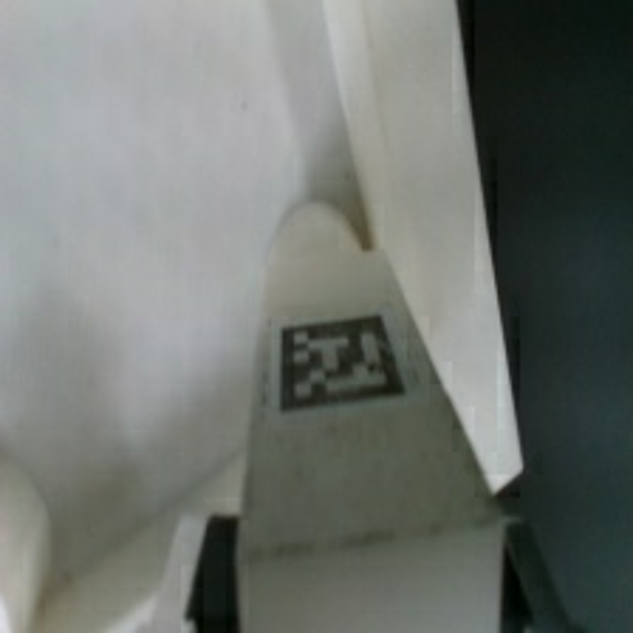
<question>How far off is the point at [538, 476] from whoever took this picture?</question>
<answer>165 millimetres</answer>
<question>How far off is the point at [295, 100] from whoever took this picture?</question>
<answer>132 millimetres</answer>
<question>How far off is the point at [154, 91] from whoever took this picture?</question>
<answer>128 millimetres</answer>
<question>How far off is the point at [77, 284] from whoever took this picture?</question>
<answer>137 millimetres</answer>
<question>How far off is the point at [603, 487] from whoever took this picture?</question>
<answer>168 millimetres</answer>
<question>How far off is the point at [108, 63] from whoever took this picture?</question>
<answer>126 millimetres</answer>
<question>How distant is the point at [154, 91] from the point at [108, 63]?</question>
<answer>13 millimetres</answer>
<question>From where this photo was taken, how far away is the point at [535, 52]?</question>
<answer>136 millimetres</answer>
